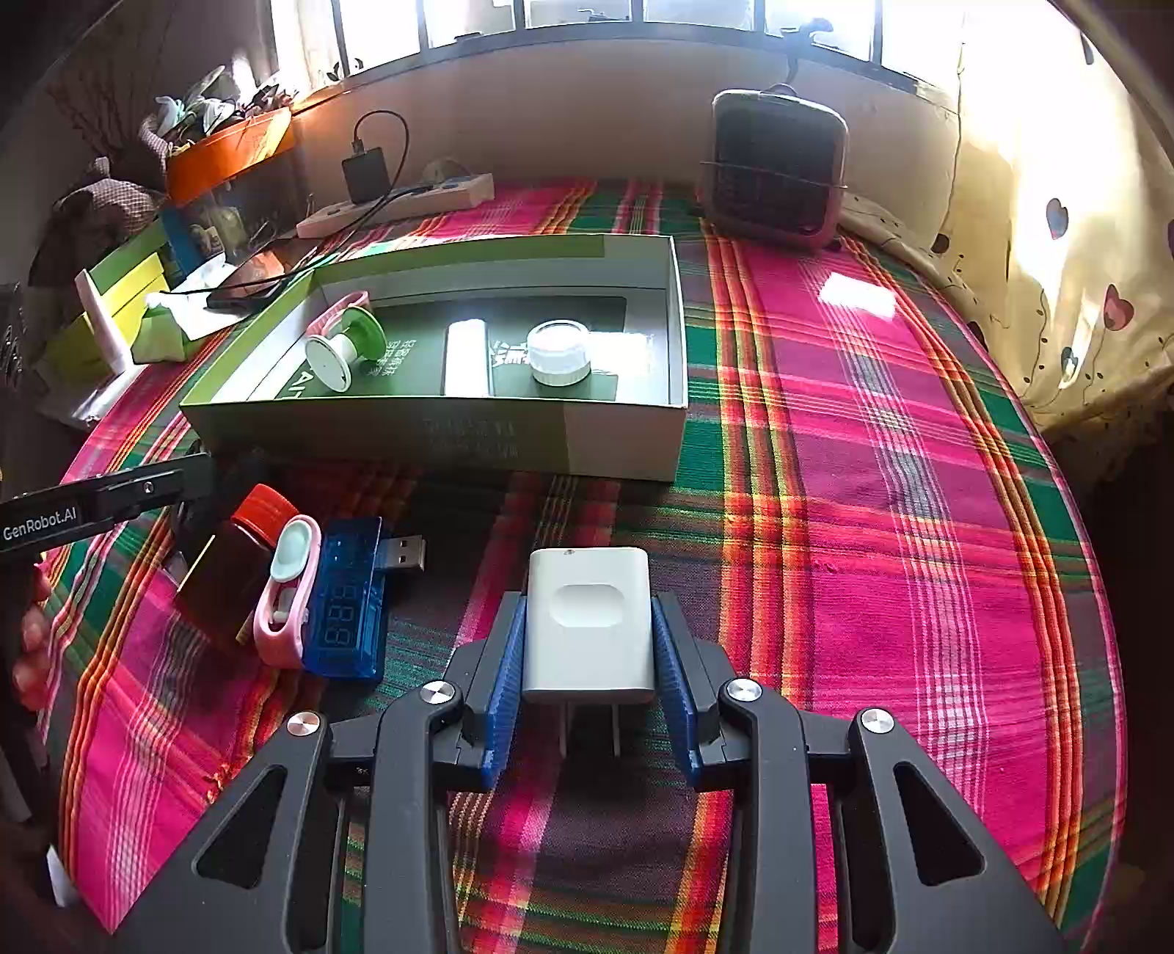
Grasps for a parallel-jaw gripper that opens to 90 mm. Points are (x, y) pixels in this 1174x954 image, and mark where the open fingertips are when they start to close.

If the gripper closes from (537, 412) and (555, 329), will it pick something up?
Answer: Yes

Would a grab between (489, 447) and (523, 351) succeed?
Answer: No

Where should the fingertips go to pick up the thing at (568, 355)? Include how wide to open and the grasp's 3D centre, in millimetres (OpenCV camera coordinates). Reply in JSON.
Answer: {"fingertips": [[506, 371], [615, 360]], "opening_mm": 49, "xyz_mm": [-10, -57, 197]}

